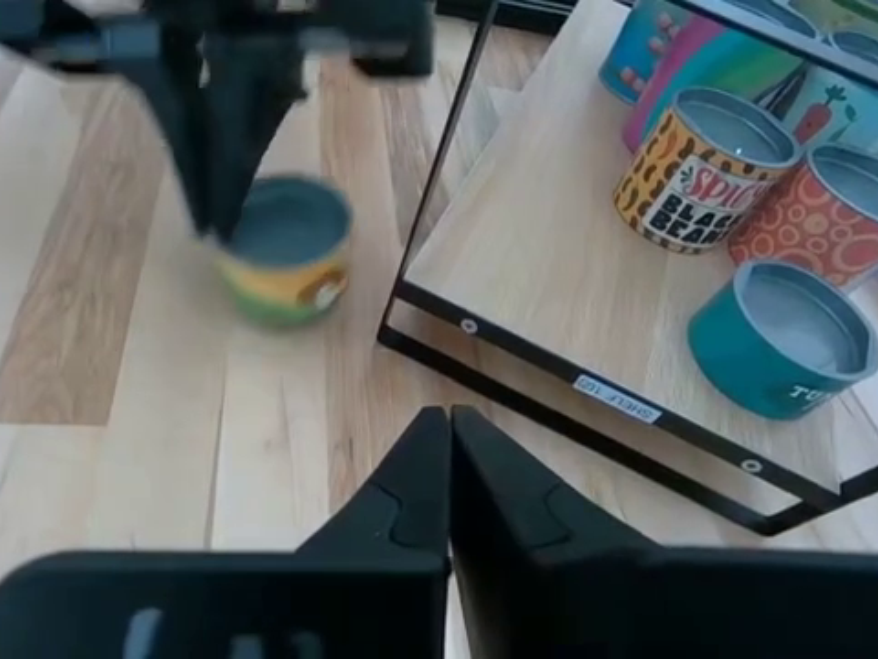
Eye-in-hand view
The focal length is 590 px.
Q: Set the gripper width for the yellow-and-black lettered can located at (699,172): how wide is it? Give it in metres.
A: approximately 0.061 m
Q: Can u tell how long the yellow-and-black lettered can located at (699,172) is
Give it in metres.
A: approximately 0.086 m
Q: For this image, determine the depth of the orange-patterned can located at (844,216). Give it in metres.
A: approximately 0.272 m
